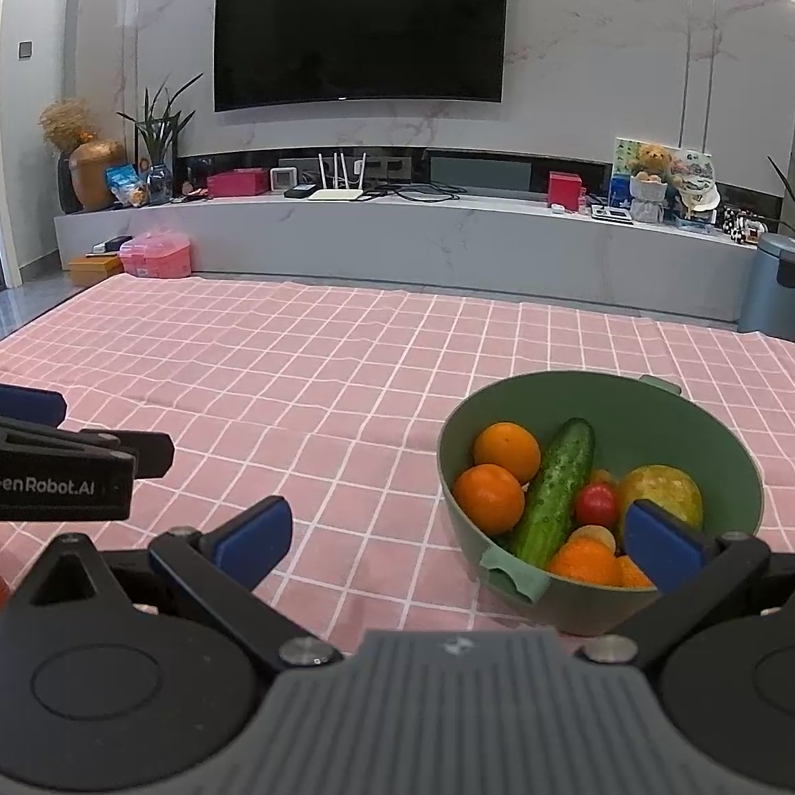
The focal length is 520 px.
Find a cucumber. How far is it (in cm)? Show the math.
Location: (553, 490)
Opposite edges: (533, 483), (575, 498)
Span in pixels = √((575 - 533)² + (498 - 483)²) = 45 px
True span ≈ 2.8 cm
Distance = focal length · true span / span in pixels = 520 · 2.8 / 45 = 32.4 cm
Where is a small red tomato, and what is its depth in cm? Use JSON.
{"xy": [596, 505], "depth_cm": 29.3}
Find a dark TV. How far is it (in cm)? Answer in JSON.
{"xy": [361, 21], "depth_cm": 157.7}
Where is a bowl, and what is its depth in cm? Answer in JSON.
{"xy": [695, 417], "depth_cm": 32.8}
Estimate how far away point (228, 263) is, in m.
1.994
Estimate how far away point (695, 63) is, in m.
1.538
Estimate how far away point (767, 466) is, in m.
0.393
